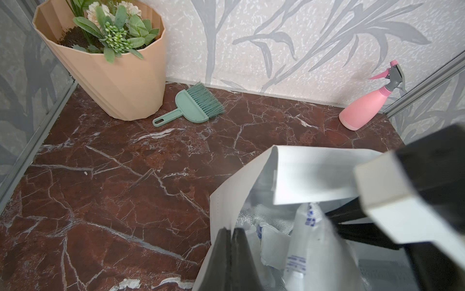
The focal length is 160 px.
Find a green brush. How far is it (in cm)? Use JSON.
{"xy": [197, 104], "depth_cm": 47.5}
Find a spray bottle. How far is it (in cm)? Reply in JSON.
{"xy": [364, 108], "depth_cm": 53.8}
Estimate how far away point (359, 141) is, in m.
0.578
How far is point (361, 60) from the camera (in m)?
0.544
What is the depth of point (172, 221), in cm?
32.3
